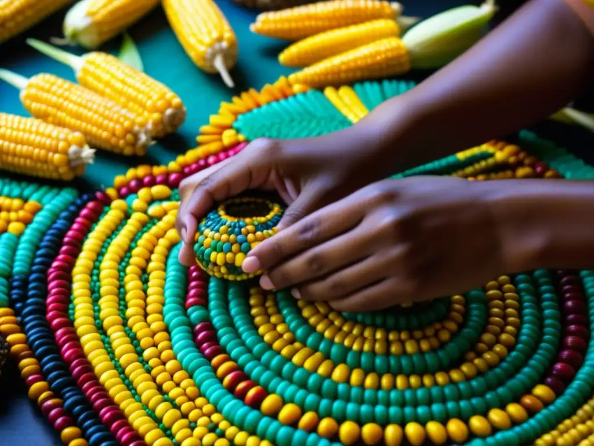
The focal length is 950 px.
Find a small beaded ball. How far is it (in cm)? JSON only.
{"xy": [234, 236], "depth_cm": 62.2}
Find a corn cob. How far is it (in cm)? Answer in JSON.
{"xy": [123, 87], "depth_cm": 79.5}
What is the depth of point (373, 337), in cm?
62.9
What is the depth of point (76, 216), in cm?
71.9
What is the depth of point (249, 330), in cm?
63.6
